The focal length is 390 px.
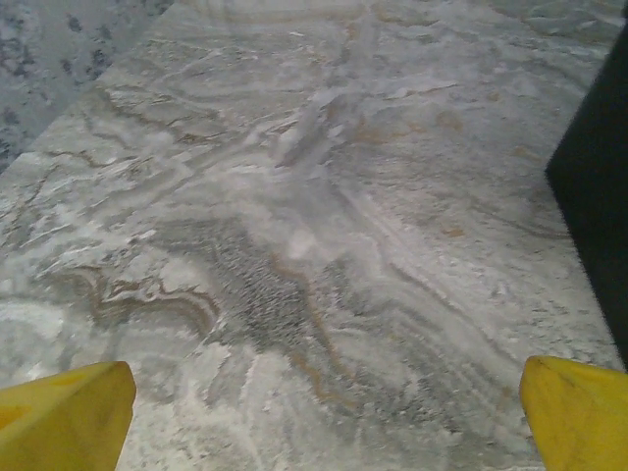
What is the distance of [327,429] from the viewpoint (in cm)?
12.5

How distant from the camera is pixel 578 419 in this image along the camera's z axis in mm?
74

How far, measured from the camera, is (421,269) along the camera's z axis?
0.157m

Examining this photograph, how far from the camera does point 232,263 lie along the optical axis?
0.166m

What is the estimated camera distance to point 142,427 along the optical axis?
130 millimetres

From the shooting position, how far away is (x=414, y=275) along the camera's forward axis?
0.156m

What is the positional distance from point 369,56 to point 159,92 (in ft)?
0.456

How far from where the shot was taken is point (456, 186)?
0.593ft

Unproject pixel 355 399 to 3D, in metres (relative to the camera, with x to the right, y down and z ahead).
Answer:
(0.012, 0.055, 0.130)

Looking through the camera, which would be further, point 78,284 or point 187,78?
point 187,78

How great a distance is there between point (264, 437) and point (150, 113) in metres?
0.199

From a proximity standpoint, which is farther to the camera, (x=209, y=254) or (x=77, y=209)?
(x=77, y=209)

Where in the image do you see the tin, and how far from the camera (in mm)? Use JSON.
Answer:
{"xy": [599, 196], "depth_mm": 141}

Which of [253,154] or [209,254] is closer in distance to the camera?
[209,254]

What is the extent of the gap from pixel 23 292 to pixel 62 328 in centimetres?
3.0

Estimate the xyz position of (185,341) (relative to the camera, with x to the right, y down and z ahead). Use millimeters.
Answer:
(-51, 41, 147)

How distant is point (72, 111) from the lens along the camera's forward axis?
0.243 m

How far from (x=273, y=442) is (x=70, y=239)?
0.135 meters
